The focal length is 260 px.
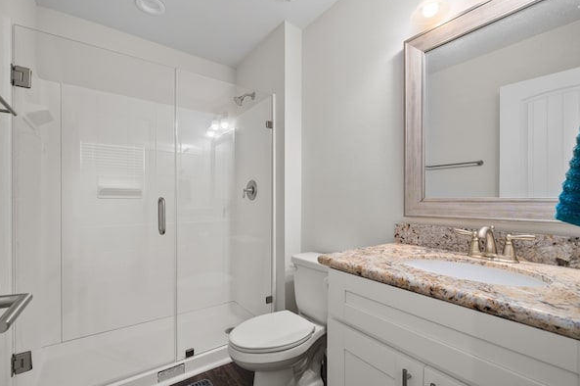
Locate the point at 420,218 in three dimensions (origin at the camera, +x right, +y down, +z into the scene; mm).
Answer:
(645, 129, 1322)

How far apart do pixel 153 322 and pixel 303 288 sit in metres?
1.30

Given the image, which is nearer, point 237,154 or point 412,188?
point 412,188

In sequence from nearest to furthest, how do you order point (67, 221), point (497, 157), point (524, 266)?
point (524, 266) < point (497, 157) < point (67, 221)

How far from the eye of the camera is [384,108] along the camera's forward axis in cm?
150

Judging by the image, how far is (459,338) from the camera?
0.68 metres

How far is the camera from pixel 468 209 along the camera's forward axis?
116 cm

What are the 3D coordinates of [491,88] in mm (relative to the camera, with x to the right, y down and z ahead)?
(851, -441, 1138)

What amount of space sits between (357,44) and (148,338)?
8.02 feet

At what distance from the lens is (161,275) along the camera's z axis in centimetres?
212

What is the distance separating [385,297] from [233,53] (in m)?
2.41

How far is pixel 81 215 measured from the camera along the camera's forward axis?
1.88 m

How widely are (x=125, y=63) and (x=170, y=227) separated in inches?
47.9

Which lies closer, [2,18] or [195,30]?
[2,18]

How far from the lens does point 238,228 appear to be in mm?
2171

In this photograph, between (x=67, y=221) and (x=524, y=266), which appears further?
(x=67, y=221)

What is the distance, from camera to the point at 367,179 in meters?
1.58

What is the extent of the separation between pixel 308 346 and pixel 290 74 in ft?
5.92

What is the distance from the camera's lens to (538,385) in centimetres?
57

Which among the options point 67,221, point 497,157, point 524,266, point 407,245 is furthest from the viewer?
point 67,221

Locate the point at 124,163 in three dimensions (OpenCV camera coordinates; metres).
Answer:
(-1.24, -0.22, 1.94)

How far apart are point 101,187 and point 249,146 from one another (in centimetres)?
115

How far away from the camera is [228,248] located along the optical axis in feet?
7.16
